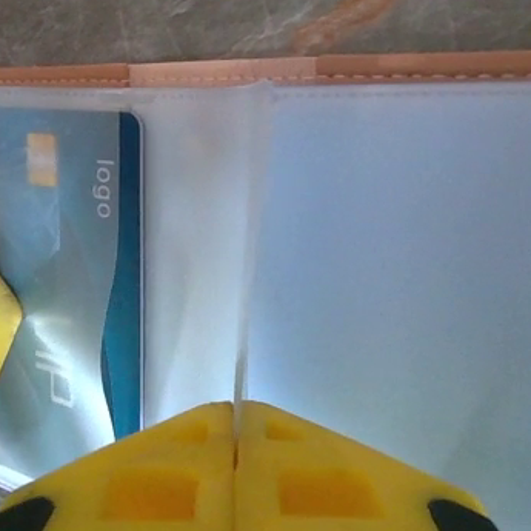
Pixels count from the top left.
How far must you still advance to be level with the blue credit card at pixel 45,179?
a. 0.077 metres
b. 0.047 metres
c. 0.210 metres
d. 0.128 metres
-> b.
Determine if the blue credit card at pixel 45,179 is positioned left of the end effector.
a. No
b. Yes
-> b.
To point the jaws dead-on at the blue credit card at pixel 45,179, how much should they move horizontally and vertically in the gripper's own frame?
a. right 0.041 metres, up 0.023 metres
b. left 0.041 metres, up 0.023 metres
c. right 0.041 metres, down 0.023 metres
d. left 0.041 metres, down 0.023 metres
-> b.
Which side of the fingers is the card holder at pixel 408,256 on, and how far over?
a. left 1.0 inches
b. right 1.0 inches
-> b.
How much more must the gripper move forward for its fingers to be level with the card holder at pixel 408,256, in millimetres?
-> 11 millimetres.
